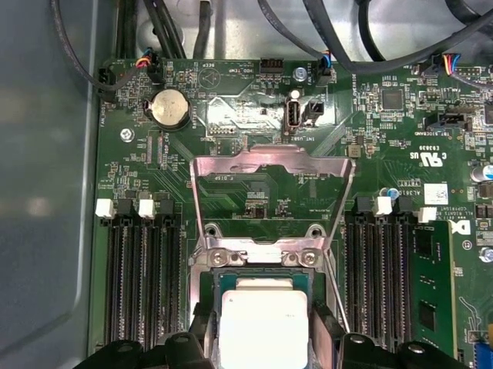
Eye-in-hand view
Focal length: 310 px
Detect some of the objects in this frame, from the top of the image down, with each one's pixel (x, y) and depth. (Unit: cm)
black cable: [266, 10]; 12.0 cm
black cable: [204, 19]; 18.8 cm
black cable: [170, 28]; 18.2 cm
black cable: [159, 28]; 18.2 cm
black cable: [132, 34]; 18.7 cm
black cable: [367, 41]; 17.7 cm
black cable: [119, 46]; 18.3 cm
black cable: [420, 54]; 16.2 cm
silver coin cell battery: [170, 109]; 16.2 cm
black RAM slot: [405, 227]; 15.7 cm
green motherboard: [414, 234]; 15.4 cm
black RAM slot: [152, 234]; 15.8 cm
black RAM slot: [350, 240]; 16.0 cm
black RAM slot: [172, 256]; 15.9 cm
black RAM slot: [110, 312]; 15.5 cm
black RAM slot: [134, 315]; 15.6 cm

